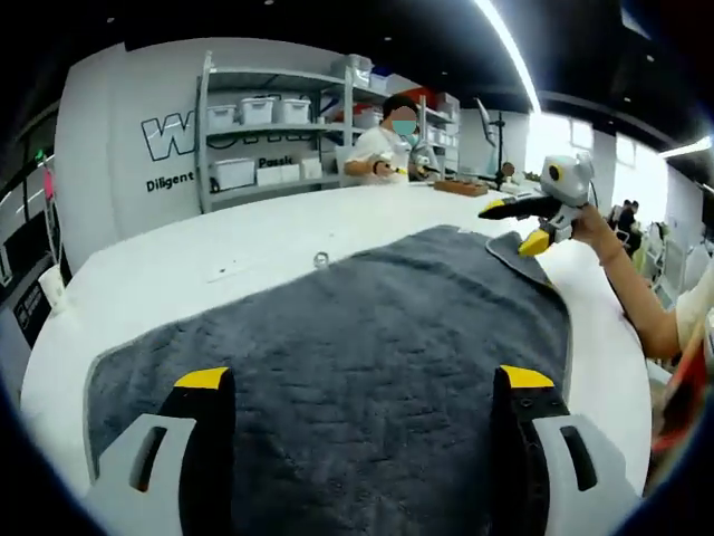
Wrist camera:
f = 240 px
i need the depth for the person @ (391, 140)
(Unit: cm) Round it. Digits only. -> 139
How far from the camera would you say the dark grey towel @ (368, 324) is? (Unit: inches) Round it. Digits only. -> 9
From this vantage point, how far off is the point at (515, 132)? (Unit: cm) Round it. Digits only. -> 386
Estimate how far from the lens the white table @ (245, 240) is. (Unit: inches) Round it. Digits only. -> 18
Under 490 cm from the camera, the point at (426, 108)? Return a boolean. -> True
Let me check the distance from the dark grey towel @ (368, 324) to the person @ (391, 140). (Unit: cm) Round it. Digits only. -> 147
